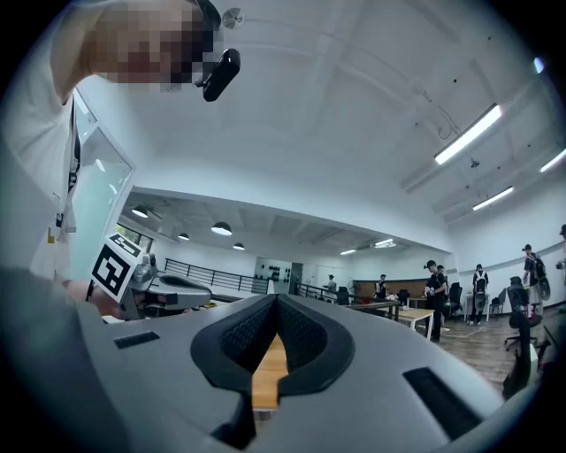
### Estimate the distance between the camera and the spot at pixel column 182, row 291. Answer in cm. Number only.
17

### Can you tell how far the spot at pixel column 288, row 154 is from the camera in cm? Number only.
214

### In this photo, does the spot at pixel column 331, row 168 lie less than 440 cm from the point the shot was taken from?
yep

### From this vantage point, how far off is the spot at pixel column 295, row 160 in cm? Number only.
212

